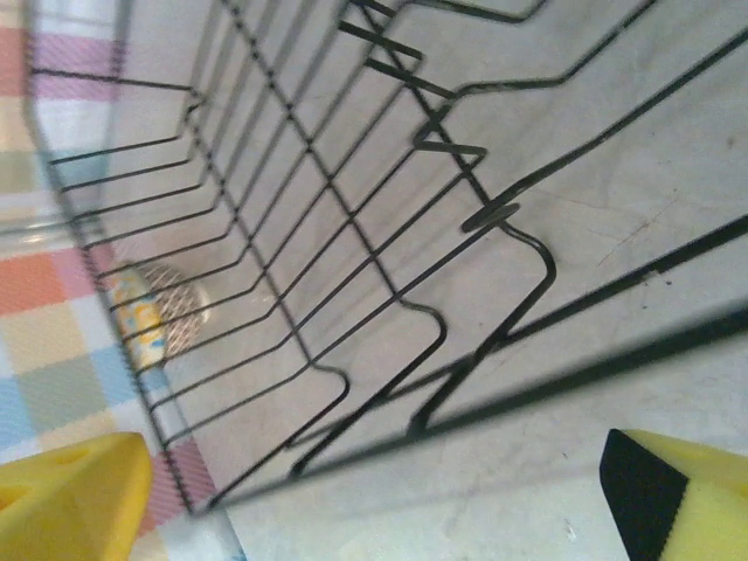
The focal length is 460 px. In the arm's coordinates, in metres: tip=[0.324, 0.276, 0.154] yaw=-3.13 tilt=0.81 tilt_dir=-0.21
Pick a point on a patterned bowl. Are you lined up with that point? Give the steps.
Patterned bowl: pixel (158, 311)
Where the gripper would land if lowered vertically: (623, 294)
Offset right in the picture ~ -0.362 m
Offset up in the picture ~ -0.084 m
Picture right, in the arm's axes = (cos(yaw), sin(yaw)) = (cos(-3.13), sin(-3.13)) = (-1.000, -0.012)
Picture up, in the arm's axes = (-sin(yaw), cos(yaw)) = (0.012, -1.000)
Move = offset right * picture right + offset up * picture up = -0.362 * (-1.000, -0.012) + (-0.084) * (0.012, -1.000) = (0.361, 0.088) m
New position = tip + move = (0.324, 0.276) + (0.361, 0.088) = (0.685, 0.364) m
Length of the move = sqrt(0.361**2 + 0.088**2) = 0.372 m
Lined up (within 0.02 m)? 0.372 >= 0.02, so no
